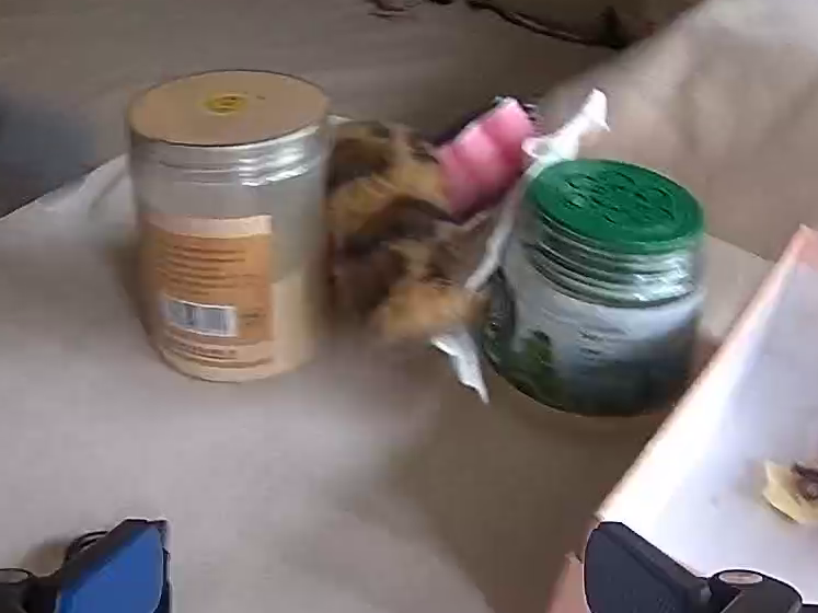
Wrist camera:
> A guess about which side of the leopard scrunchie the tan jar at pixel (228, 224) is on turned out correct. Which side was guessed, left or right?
Left.
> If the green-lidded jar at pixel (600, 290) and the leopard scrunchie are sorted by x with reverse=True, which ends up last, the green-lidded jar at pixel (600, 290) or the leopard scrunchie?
The leopard scrunchie.
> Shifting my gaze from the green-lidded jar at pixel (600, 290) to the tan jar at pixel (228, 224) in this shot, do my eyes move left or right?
Left.
